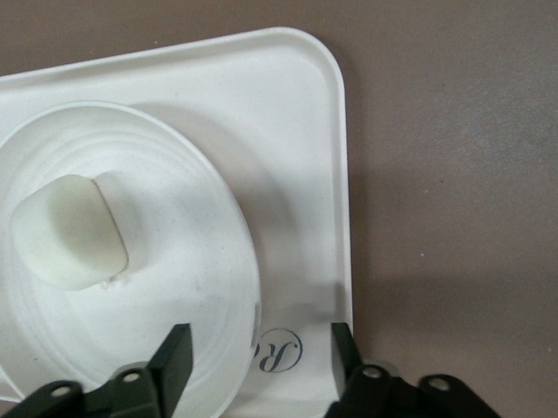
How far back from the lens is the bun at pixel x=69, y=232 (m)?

0.178 m

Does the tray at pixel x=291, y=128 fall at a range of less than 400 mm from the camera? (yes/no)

Yes

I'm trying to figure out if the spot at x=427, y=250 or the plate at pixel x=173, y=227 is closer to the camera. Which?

The spot at x=427, y=250

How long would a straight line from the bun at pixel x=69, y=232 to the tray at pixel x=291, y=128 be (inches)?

4.9 in

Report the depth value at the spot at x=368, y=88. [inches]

6.8 in

